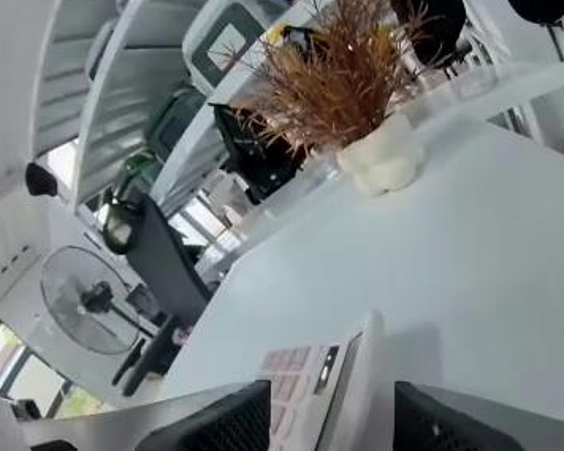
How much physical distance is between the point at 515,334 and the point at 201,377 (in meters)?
0.354

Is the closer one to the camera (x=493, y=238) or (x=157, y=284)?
(x=493, y=238)

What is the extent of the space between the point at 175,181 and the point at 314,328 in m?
0.836

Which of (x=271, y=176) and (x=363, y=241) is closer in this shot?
(x=363, y=241)

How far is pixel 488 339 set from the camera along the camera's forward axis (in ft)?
0.274

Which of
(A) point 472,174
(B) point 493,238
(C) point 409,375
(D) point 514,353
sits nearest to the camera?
(D) point 514,353

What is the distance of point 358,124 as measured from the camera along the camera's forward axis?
26.5 cm

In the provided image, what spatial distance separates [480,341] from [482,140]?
26.0 cm

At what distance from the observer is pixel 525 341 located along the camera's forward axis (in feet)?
0.223

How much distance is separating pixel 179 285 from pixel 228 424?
86.6 cm

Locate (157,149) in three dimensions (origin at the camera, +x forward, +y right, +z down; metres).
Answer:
(0.927, -0.492, -0.306)

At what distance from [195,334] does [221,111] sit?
536 mm

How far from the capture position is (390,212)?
26.0 cm

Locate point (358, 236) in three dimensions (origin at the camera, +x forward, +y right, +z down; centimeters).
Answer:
(27.3, 9.0, 1.2)

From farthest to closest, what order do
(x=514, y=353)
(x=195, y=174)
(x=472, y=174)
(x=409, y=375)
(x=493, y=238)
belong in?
(x=195, y=174), (x=472, y=174), (x=493, y=238), (x=409, y=375), (x=514, y=353)

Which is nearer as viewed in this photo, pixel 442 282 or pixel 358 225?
pixel 442 282

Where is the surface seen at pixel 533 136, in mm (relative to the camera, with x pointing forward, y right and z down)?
(716, 1083, -466)

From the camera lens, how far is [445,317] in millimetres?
114

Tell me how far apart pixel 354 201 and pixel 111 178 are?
1.541 metres

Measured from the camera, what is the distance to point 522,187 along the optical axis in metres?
0.135

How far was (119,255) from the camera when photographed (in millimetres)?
986

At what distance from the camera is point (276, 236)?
560mm

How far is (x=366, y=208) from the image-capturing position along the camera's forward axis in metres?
0.319
